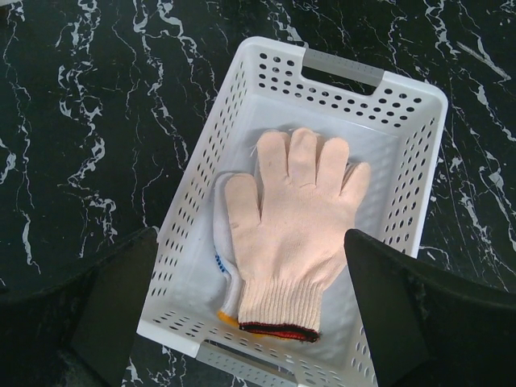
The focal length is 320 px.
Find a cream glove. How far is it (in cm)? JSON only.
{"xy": [287, 243], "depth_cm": 31.1}
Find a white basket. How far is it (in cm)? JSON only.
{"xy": [391, 128], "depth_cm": 36.3}
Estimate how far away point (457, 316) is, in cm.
6.7
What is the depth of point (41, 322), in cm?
6.9
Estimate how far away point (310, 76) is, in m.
0.401
